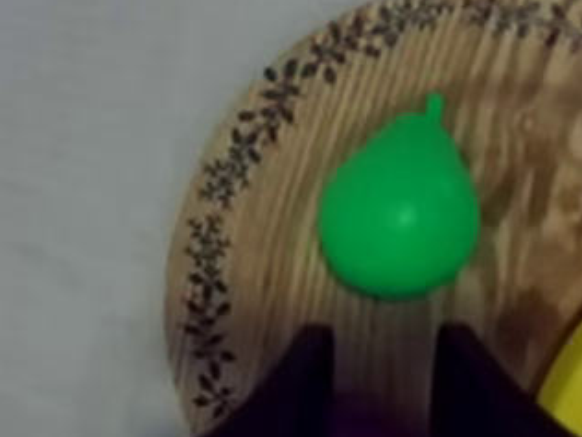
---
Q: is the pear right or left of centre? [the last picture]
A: Right
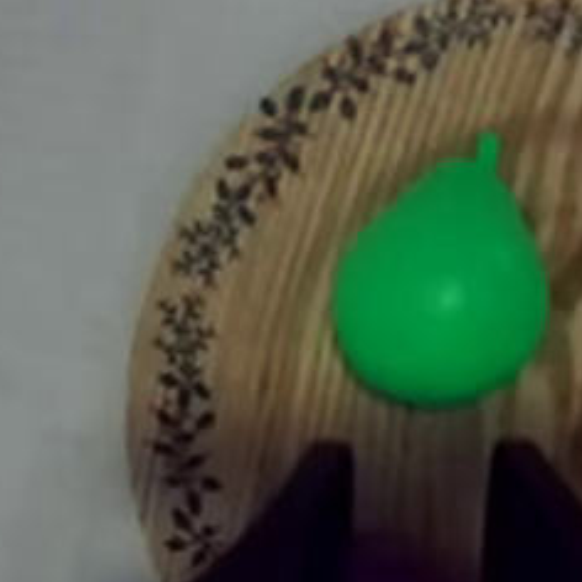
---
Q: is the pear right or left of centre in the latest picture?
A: Right
